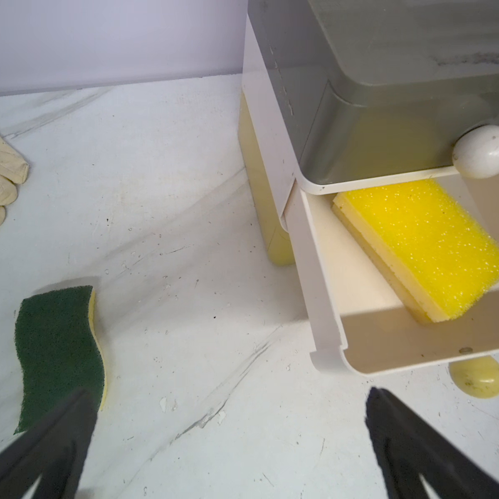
(1) How far is the green scouring sponge at <58, 350> displaced sideways from the gripper fingers in inches?
Solution: 6.3 inches to the left
(2) How far is the yellow sponge at <433, 252> displaced sideways from the gripper fingers in inches?
Solution: 5.7 inches to the right
(3) What's the along-axis gap between the gripper tips and the yellow sponge at <433, 252> in inches?
Solution: 4.6 inches
(4) In this picture, how far from the camera is the green scouring sponge at <58, 350> in inches?
Solution: 10.1 inches
